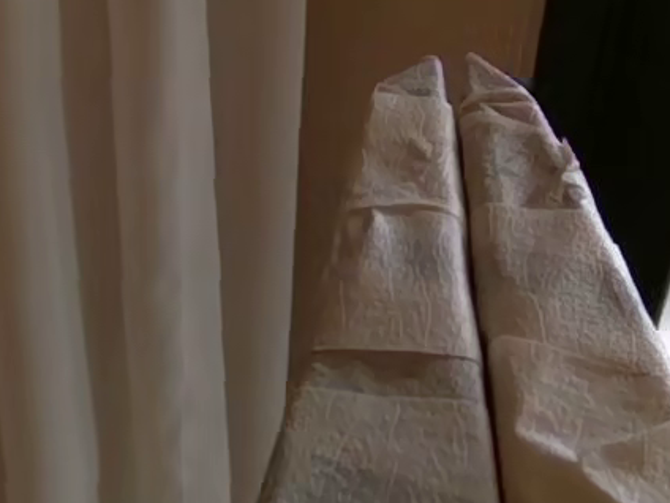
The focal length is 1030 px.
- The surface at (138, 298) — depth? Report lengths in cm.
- 49.7 cm
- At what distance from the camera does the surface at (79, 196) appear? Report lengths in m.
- 0.464 m
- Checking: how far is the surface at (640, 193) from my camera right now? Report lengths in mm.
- 700 mm
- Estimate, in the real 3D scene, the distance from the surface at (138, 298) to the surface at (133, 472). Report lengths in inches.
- 4.3 in
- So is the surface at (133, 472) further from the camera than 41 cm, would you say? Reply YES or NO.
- YES
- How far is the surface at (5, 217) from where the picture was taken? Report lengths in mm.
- 427 mm
